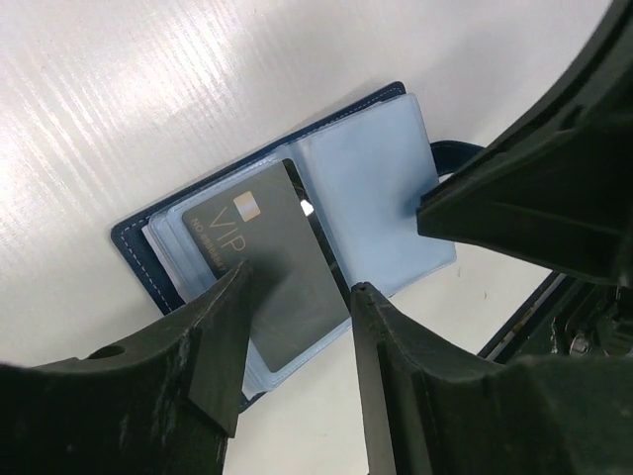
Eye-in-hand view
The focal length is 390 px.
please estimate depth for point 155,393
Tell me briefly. About 6.6 centimetres.
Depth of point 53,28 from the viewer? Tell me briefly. I'd estimate 13.2 centimetres.
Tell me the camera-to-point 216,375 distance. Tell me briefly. It's roughly 10.5 centimetres from the lens.
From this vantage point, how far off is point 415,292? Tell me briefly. That's 23.8 centimetres.
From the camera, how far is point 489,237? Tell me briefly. I'd say 16.8 centimetres.
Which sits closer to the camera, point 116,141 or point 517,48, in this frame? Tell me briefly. Looks like point 116,141.
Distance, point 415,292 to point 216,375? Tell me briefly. About 16.0 centimetres, straight-line.
